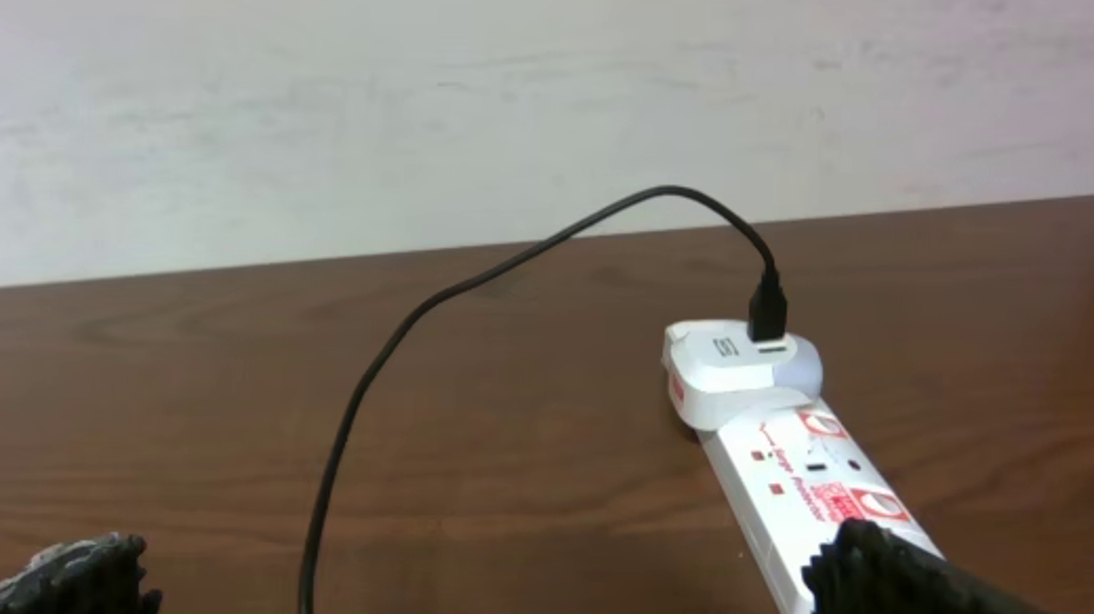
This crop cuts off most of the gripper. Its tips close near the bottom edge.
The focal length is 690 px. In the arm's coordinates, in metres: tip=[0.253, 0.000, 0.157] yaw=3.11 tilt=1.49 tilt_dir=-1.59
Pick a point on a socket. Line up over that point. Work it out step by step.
Socket: at (798, 486)
Where the gripper would land: below the picture
Offset right in the picture ≈ 0.129 m
Offset up in the picture ≈ 0.164 m
Picture right, in the arm's axes = (cos(yaw), sin(yaw)) = (cos(3.11), sin(3.11)) = (-1.000, 0.032)
Picture up, in the arm's axes = (-sin(yaw), cos(yaw)) = (-0.032, -1.000)
Move = offset right * picture right + offset up * picture up = 0.129 * (-1.000, 0.032) + 0.164 * (-0.032, -1.000) = (-0.134, -0.160) m
New position = tip + move = (0.253, 0.000) + (-0.134, -0.160) = (0.119, -0.160) m
Length of the move = sqrt((-0.134)^2 + (-0.160)^2) = 0.209 m
Lined up before moving (within 0.02 m)? 0.209 >= 0.02, so no
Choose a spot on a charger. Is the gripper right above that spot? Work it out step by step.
Charger: at (350, 421)
Where the gripper would land: below the picture
Offset right in the picture ≈ -0.090 m
Offset up in the picture ≈ 0.272 m
Picture right, in the arm's axes = (cos(yaw), sin(yaw)) = (cos(3.11), sin(3.11)) = (-1.000, 0.032)
Picture up, in the arm's axes = (-sin(yaw), cos(yaw)) = (-0.032, -1.000)
Move = offset right * picture right + offset up * picture up = -0.090 * (-1.000, 0.032) + 0.272 * (-0.032, -1.000) = (0.081, -0.275) m
New position = tip + move = (0.253, 0.000) + (0.081, -0.275) = (0.334, -0.275) m
Length of the move = sqrt(0.081^2 + (-0.275)^2) = 0.287 m
Lined up (within 0.02 m)? 0.287 >= 0.02, so no
